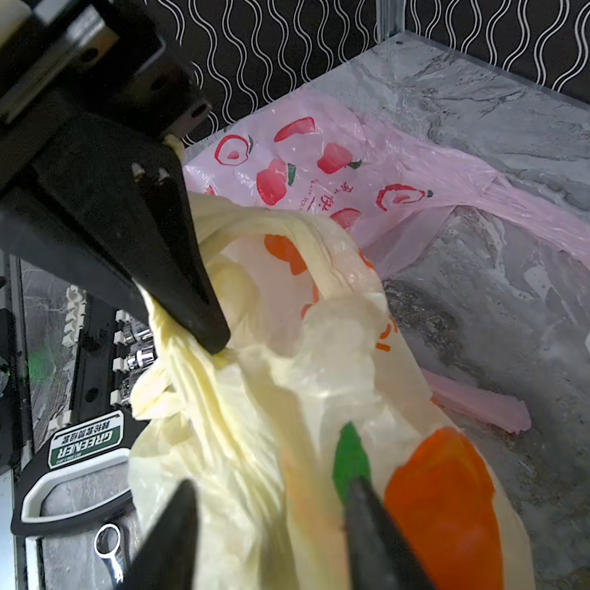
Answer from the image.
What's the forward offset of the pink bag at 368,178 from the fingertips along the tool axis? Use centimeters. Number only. 40.9
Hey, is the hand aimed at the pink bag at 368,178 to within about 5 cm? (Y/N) N.
